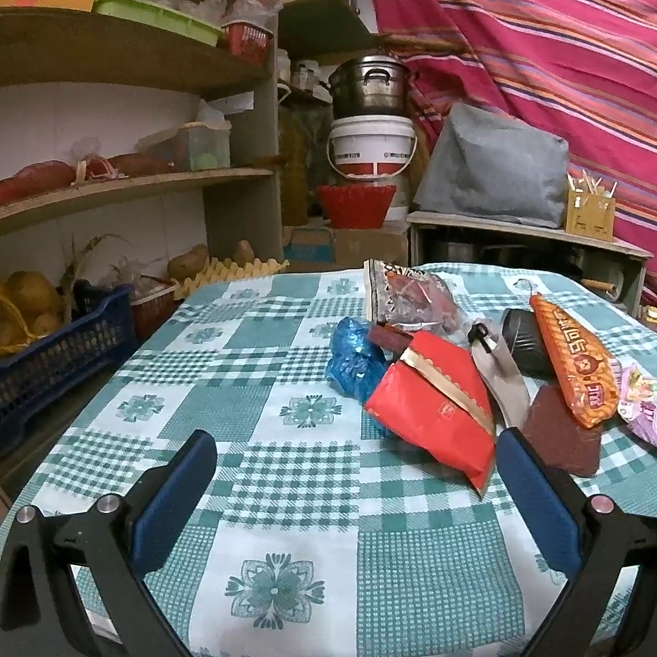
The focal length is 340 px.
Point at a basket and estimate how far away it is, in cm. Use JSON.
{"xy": [79, 348], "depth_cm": 38.0}
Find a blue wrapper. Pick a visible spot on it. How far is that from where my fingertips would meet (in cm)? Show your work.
Where the fingertips would meet: pixel (353, 426), depth ≈ 13.1 cm
Blue wrapper: pixel (355, 368), depth ≈ 27.0 cm
Ahead = object depth - fingertip depth = 27.0 - 13.1 = 13.9 cm
Right of the fingertips ≈ 0.1 cm
Down from the fingertips ≈ -1.0 cm
Distance = √(ahead² + right² + down²) = √(13.9² + 0.1² + (-1.0)²) = 13.9 cm
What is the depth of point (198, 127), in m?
0.573
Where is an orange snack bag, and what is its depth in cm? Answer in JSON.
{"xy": [579, 358], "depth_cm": 23.0}
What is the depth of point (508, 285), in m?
0.546
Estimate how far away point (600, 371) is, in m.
0.217
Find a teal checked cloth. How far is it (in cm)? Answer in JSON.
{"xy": [334, 557], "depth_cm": 14.9}
